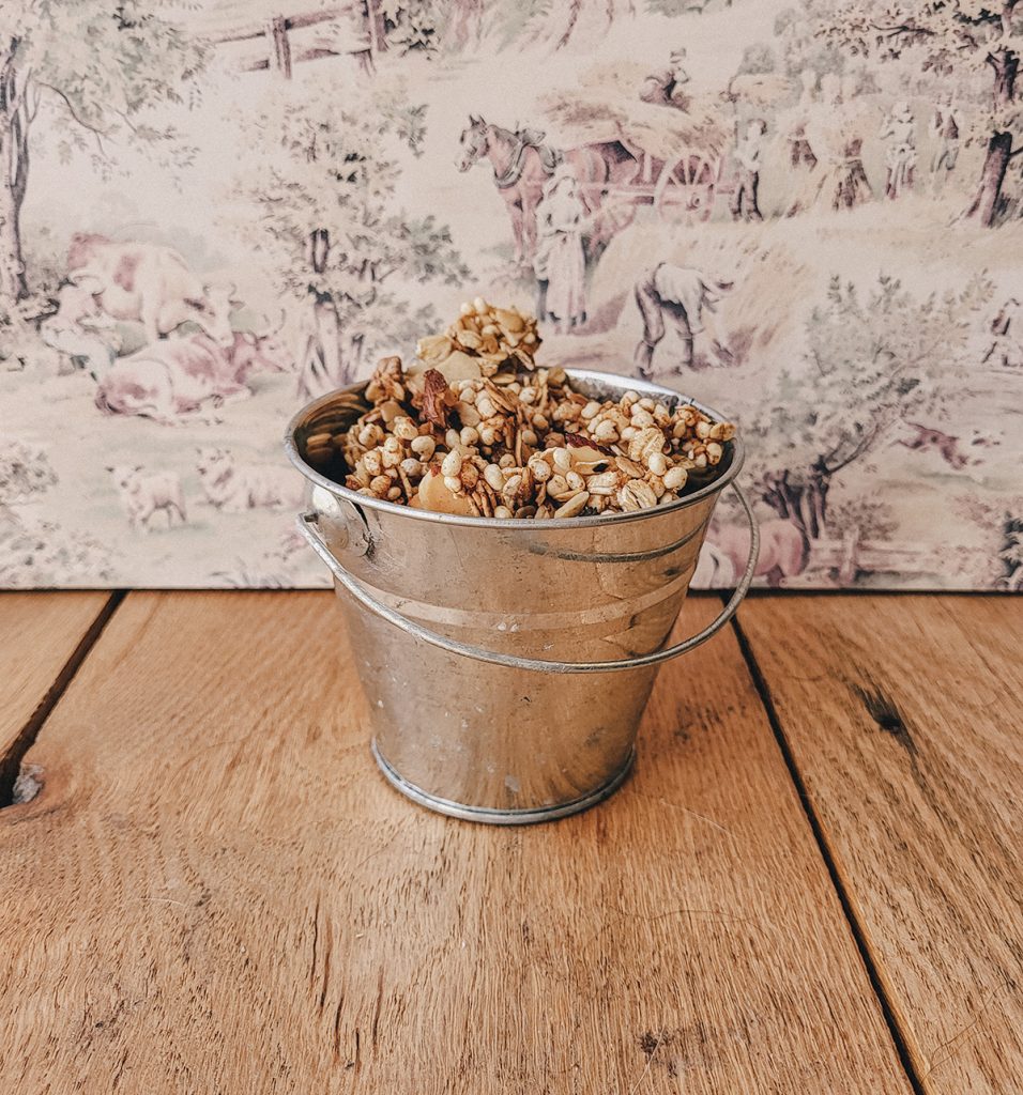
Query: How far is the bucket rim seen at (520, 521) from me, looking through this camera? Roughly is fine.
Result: Its depth is about 30 cm.
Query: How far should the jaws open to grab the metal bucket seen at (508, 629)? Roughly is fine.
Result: I'd estimate 10 cm.
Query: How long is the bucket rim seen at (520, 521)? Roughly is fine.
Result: 9 cm, roughly.
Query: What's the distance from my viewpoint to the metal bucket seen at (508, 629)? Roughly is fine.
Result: Around 32 cm.
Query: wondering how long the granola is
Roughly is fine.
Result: Maybe 9 cm.
